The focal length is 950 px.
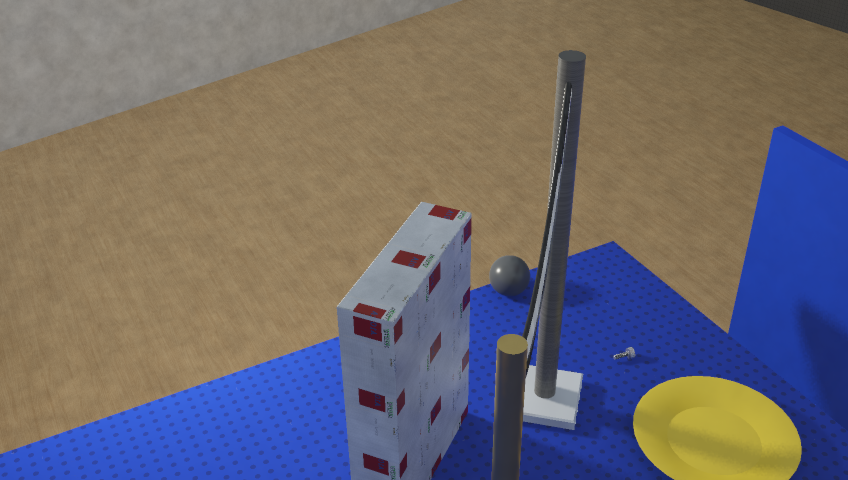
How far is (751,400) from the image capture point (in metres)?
1.13

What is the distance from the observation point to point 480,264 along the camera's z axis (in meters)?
2.93

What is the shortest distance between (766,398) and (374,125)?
2687mm

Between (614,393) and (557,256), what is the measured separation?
241 millimetres

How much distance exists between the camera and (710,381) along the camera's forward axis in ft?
3.79

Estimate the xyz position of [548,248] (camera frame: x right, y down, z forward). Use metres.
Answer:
(0.116, 0.008, 0.887)

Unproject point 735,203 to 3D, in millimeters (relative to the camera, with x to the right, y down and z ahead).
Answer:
(1042, -122, 3188)

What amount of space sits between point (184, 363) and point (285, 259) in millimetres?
520

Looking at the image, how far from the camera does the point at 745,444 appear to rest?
1.09 m

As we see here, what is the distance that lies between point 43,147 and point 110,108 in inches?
12.53

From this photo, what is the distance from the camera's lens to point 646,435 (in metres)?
1.09

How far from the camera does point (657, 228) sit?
3073mm

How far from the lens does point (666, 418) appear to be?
1119mm

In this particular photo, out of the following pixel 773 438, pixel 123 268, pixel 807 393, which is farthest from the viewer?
pixel 123 268

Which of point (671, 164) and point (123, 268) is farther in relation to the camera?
point (671, 164)

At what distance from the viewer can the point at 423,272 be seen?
0.89 meters

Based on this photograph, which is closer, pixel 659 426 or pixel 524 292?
pixel 659 426
